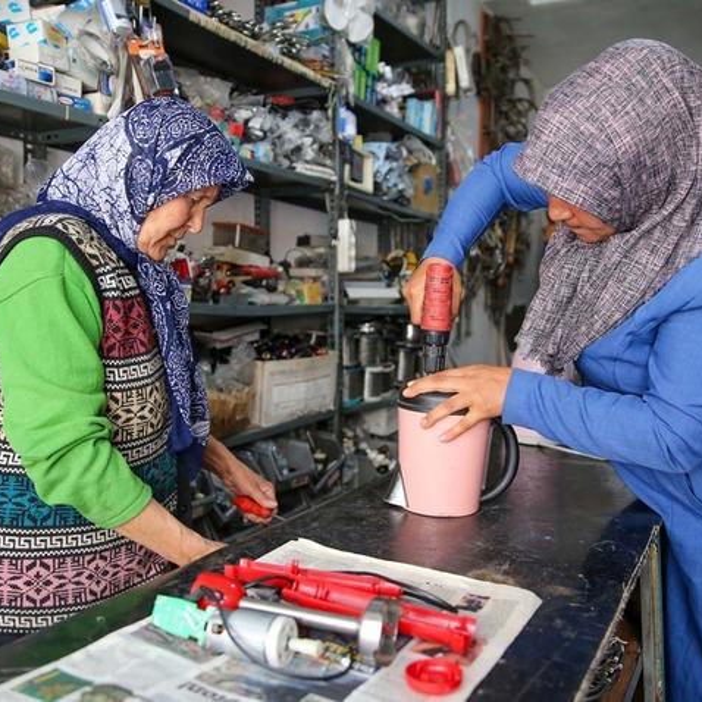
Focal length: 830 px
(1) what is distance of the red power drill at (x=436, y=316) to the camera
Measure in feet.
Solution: 4.6 ft
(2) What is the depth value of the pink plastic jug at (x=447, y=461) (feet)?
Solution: 4.4 ft
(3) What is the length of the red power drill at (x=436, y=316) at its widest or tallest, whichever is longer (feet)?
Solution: 0.6 ft
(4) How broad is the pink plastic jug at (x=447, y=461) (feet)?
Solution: 0.6 ft
